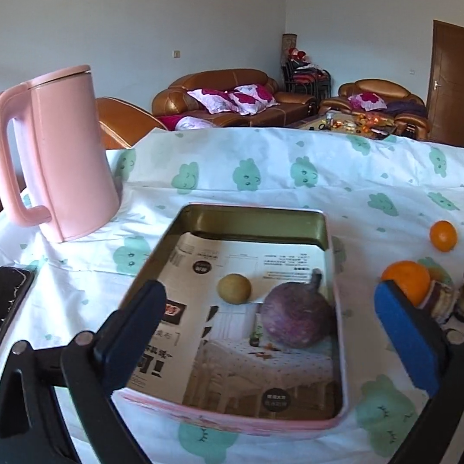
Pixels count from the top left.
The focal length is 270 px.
Query: which is narrower irl: the small yellow-green fruit at (234,289) or the purple passion fruit at (298,317)?
Result: small yellow-green fruit
Query: to bring the purple passion fruit at (298,317) to the pink tin at (233,222), closer to camera or farther from camera?
Result: farther
Query: Is the pink kettle at a smaller or larger distance from the camera than the purple passion fruit at (298,317)? Say closer or farther.
Result: farther
Query: What horizontal direction, left or right, takes the pink kettle to the pink tin at (233,222) in this picture?
Result: right
Query: which direction does the purple passion fruit at (298,317) need to be dragged to reach the pink kettle, right or left?
Result: left
Query: For the pink kettle, the stationary target, which direction must the small yellow-green fruit at (234,289) be moved horizontally in the image?
Result: left
Query: can you tell me if the pink kettle is down or up from the purple passion fruit at (298,317) in the picture?
Result: up
